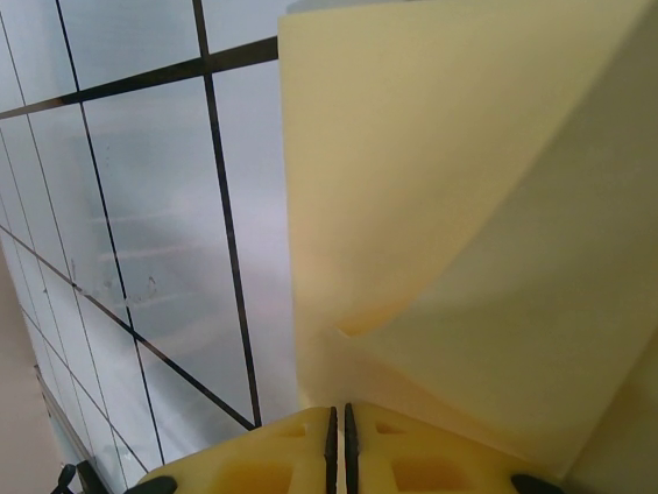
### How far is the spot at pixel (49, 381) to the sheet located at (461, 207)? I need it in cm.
That's roughly 57.8 centimeters.

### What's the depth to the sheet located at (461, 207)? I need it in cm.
I'd estimate 6.4 centimeters.

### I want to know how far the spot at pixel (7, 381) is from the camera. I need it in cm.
Roughly 57.1 centimeters.

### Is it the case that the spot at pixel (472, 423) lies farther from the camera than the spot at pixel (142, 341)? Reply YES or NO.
NO

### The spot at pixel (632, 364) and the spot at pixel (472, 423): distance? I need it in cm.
Approximately 2.7 centimeters.

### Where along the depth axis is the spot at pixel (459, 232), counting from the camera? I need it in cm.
I'd estimate 6.5 centimeters.

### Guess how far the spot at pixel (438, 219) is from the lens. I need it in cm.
I'd estimate 6.8 centimeters.

